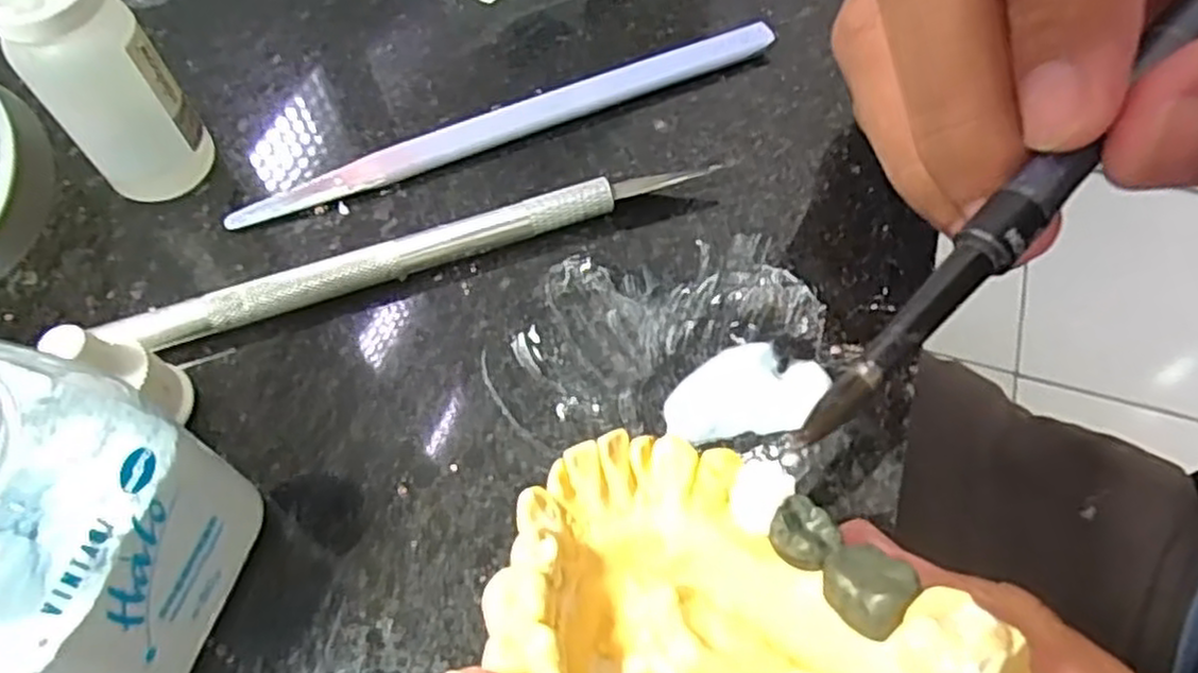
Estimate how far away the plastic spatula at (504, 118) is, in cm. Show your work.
Edge pixels: (224, 221), (773, 32)
Real span across the view ≈ 14.2 cm
Span in the image = √((773 − 224)² + (221 − 32)²) = 581 px
Focal length ≈ 770 px
Distance = focal length × real span ÷ span in the image = 770 × 14.2 ÷ 581 = 18.8 cm
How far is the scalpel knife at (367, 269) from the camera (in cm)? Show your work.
Edge pixels: (128, 344), (720, 166)
Real span across the view ≈ 13.4 cm
Span in the image = √((720 − 128)² + (344 − 166)²) = 618 px
Distance = focal length × real span ÷ span in the image = 770 × 13.4 ÷ 618 = 16.7 cm
